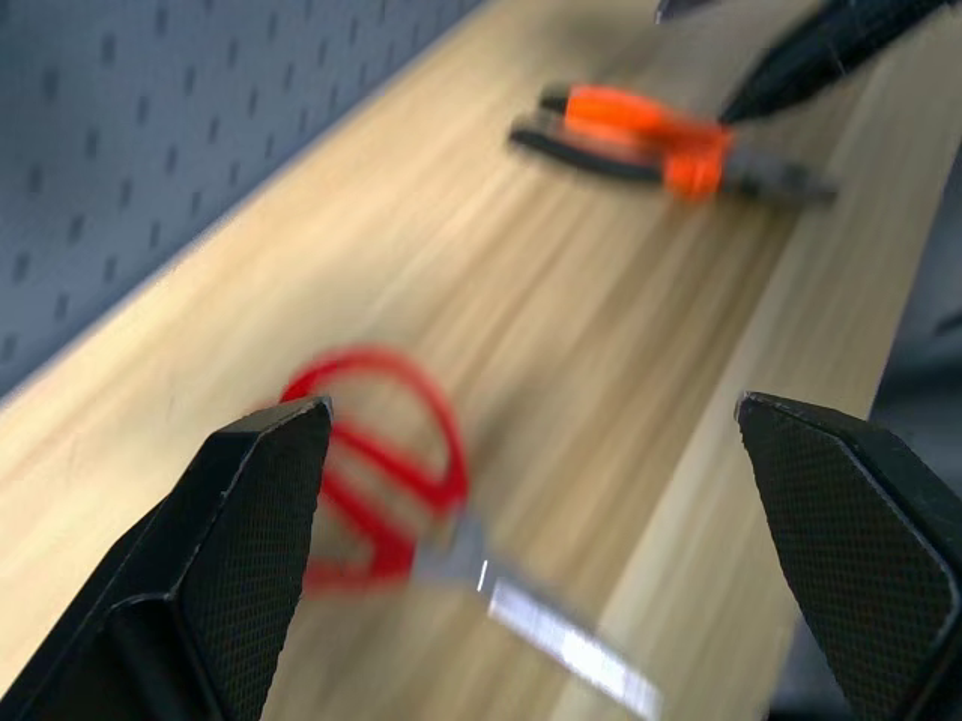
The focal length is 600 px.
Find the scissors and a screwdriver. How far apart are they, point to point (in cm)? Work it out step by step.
Scissors: pixel (595, 128), depth: about 31.0 cm
Screwdriver: pixel (847, 30), depth: about 19.7 cm
Gap across the image: about 6.4 cm
Depth gap = 31.0 - 19.7 = 11.3 cm
Total distance = sqrt(gap across the image^2 + depth gap^2) = sqrt(6.4^2 + 11.3^2) = 13.0 cm
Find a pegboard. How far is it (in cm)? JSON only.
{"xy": [148, 111], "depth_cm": 25.4}
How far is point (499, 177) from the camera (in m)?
0.304
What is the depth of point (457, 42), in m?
0.373
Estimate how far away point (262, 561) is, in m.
0.073
